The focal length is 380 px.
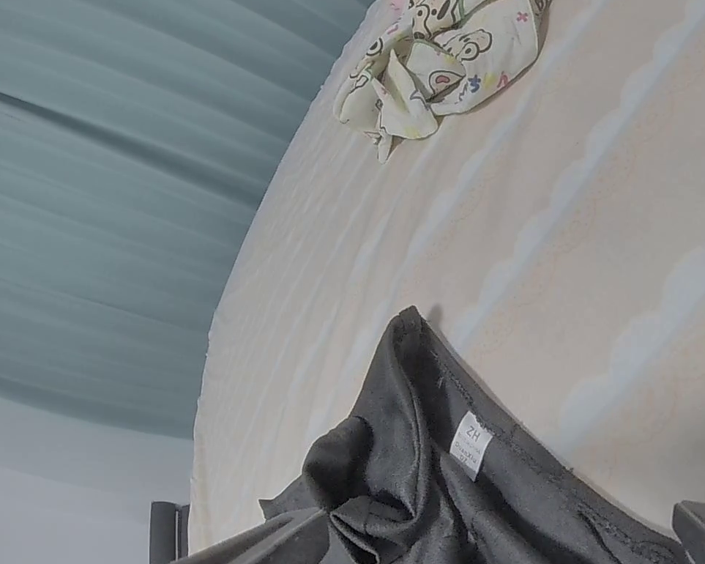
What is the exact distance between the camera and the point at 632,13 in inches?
5.65

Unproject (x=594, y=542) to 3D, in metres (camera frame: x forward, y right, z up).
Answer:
(0.083, 0.068, -0.081)

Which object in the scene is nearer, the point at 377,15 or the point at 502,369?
the point at 502,369

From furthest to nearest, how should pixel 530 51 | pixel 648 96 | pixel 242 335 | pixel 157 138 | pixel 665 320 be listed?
pixel 157 138, pixel 242 335, pixel 530 51, pixel 648 96, pixel 665 320

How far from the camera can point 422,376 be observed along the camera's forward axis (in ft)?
0.617

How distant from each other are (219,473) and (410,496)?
0.659 meters

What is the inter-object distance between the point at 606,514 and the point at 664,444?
3.0 centimetres

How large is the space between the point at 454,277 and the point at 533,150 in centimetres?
8.1

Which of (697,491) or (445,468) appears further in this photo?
(445,468)

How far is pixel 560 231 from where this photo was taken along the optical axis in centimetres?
14.6

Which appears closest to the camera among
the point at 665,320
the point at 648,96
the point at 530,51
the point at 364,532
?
the point at 665,320

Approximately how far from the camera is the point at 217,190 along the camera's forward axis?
1.648 meters

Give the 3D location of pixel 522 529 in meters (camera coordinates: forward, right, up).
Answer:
(0.112, 0.057, -0.091)

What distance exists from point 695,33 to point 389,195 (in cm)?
24.9

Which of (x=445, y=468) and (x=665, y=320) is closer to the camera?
(x=665, y=320)

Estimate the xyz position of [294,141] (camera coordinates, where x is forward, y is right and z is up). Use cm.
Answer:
(117.6, -18.9, 42.2)

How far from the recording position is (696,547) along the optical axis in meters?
0.048

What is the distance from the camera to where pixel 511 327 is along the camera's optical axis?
155 millimetres

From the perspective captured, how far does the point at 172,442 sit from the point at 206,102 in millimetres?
2020

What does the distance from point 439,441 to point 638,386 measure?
0.324 feet

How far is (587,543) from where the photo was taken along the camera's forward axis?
0.280ft

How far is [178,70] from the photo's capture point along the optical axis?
4.496ft

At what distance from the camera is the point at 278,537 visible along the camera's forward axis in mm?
75
